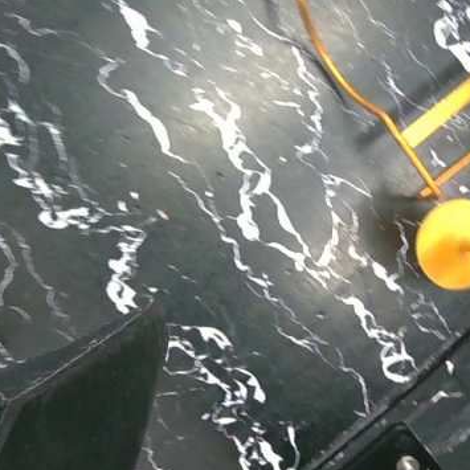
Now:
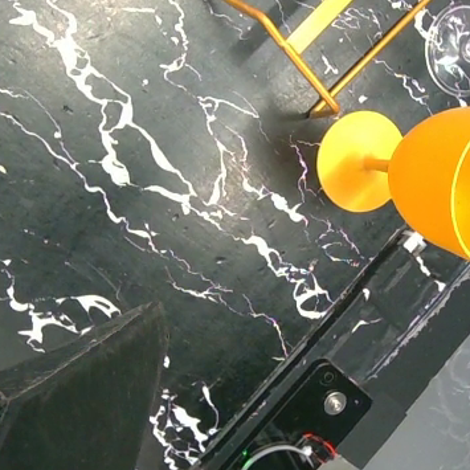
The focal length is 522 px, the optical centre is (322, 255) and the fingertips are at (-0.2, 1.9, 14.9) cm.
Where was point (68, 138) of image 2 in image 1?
[216, 197]
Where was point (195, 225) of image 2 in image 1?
[304, 281]
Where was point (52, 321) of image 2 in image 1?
[177, 344]
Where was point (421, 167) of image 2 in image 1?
out of view
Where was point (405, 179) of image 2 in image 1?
out of view
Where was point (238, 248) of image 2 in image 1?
[338, 306]
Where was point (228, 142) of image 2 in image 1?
[342, 214]
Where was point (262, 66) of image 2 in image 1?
[379, 155]
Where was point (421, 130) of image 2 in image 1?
out of view
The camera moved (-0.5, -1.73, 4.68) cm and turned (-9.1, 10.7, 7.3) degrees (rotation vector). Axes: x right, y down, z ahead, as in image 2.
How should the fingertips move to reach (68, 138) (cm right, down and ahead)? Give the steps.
Match in image 1: (216, 197)
Lens distortion: small, but there's too little parallax to triangulate reliably
Depth by eye ≈ 30.9 cm
Right of the camera ≈ -15.2 cm
Down from the camera ≈ -7.0 cm
Offset = (right, down, depth) − fingertips = (-15.2, -7.0, 30.9) − (-0.2, 1.9, 14.9) = (-15.0, -8.9, 16.0) cm
If I closed now, would that point be between the fingertips? no
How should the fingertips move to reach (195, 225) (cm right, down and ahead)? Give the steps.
Match in image 1: (304, 281)
Lens distortion: small
With the camera's turn undone = (304, 281) rotated by (9.1, -10.7, -7.3) degrees = (203, 206)
Parallax in y = 206 − 225 = -19 px
Pixels from centre = 206 − 255 = -49 px
Depth = (focal length × move down − pixels from centre × move ahead) / parallax = (522 × (-1.73) − (-49) × 4.68) / (-19) = (-903.06 − (-229.32)) / (-19) = -673.74 / (-19) = 35.5 cm
Right of the camera = (x − centre x) × depth / focal length = (195 − 322) × 35.5 / 522 = -8.6 cm
Down from the camera = (y − centre y) × depth / focal length = (225 − 255) × 35.5 / 522 = -2.0 cm
Offset = (right, down, depth) − fingertips = (-8.6, -2.0, 35.5) − (-0.2, 1.9, 14.9) = (-8.4, -3.9, 20.6) cm
If I closed now, would that point be between the fingertips? no
